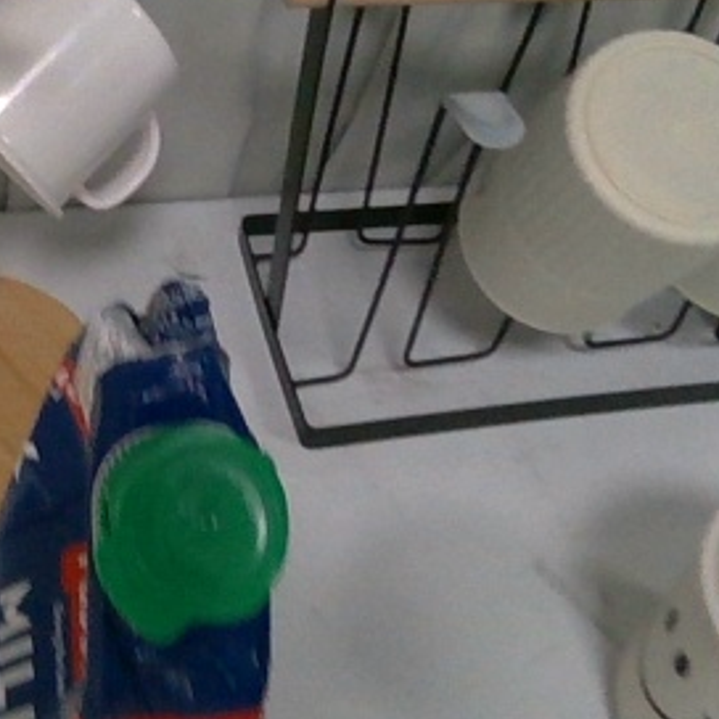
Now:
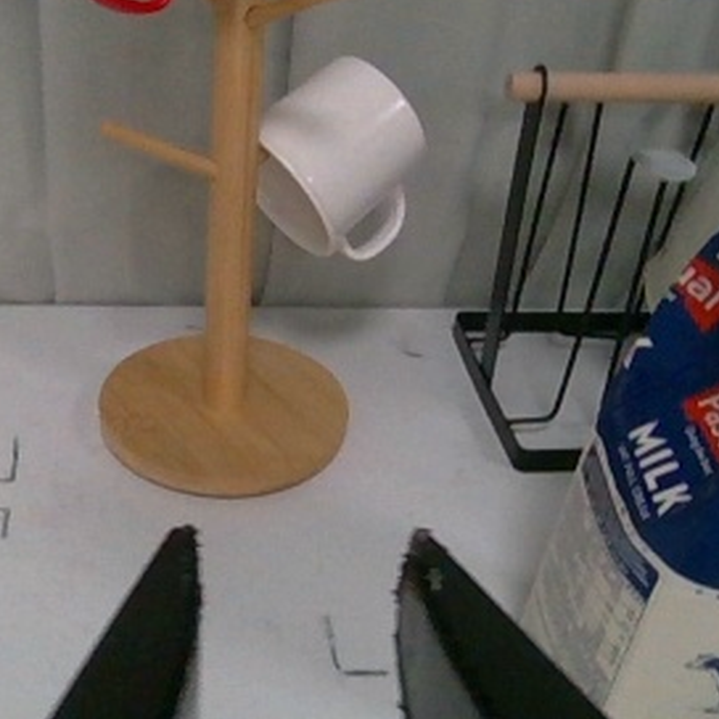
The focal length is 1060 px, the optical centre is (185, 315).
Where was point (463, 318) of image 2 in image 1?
[250, 223]
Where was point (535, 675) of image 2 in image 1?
on the gripper
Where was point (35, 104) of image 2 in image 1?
out of view
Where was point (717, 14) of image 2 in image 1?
out of view
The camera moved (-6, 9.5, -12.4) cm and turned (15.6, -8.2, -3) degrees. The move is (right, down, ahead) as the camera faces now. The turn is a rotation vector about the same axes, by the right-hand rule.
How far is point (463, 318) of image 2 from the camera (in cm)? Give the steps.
Same point in image 1: (250, 223)
Lens distortion: small
With the camera's turn undone = (250, 223) rotated by (-15.6, 8.2, 3) degrees = (405, 523)
Shift in y = 523 - 318 = 205 px
Pixels from centre = 523 - 315 = 208 px
Depth = (focal length × move down - pixels from centre × move ahead) / shift = (1060 × 9.5 - 208 × (-12.4)) / 205 = (10070 - (-2579.2)) / 205 = 12649.2 / 205 = 61.7 cm
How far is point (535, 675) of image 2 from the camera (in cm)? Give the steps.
Same point in image 1: it moves with the camera, so can't triangulate
Depth by eye ≈ 7.8 cm
